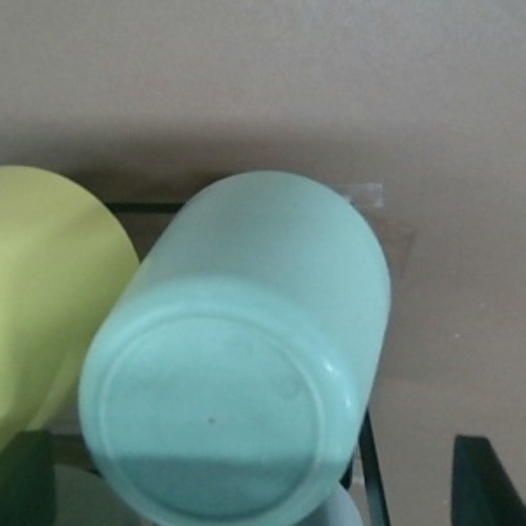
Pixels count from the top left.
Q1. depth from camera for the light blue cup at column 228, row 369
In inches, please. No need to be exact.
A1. 5 inches or so.

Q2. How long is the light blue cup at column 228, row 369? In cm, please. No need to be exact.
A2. 10 centimeters end to end.

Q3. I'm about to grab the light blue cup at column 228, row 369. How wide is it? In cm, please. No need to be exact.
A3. 6 centimeters

